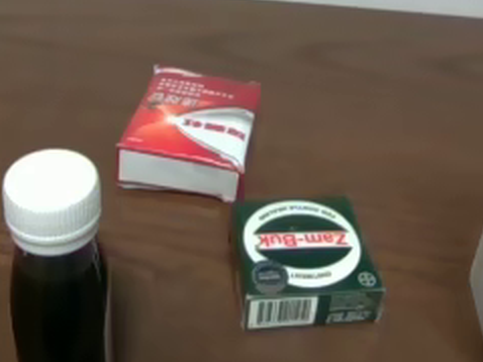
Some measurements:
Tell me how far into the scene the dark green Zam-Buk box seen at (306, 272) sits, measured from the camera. 295 mm
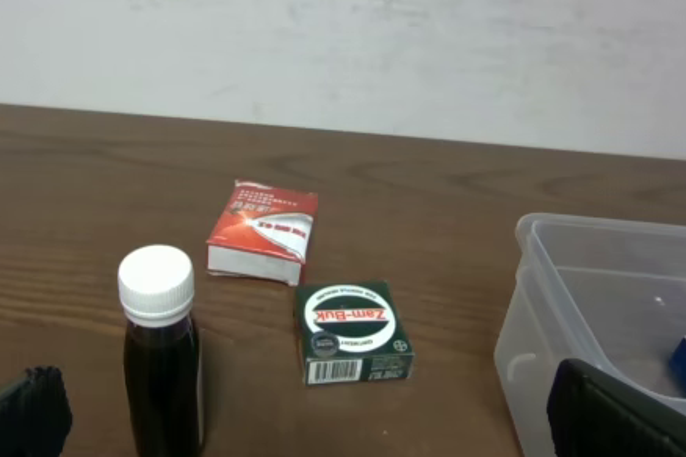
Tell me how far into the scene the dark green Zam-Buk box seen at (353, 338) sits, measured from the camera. 295 mm
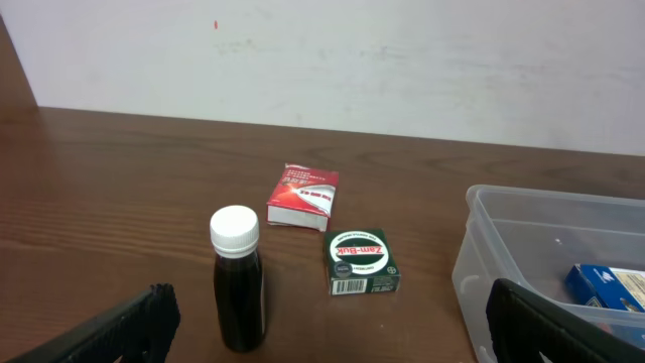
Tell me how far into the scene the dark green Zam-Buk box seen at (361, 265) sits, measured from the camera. 295 mm
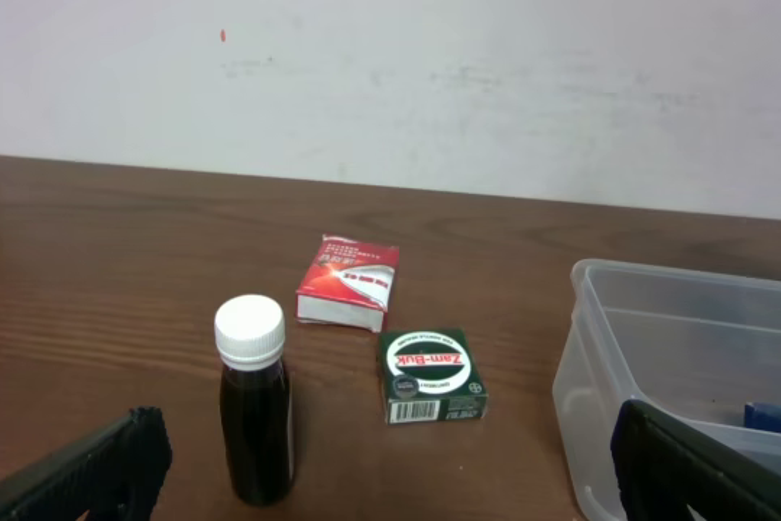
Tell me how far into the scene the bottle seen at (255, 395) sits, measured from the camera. 207 mm
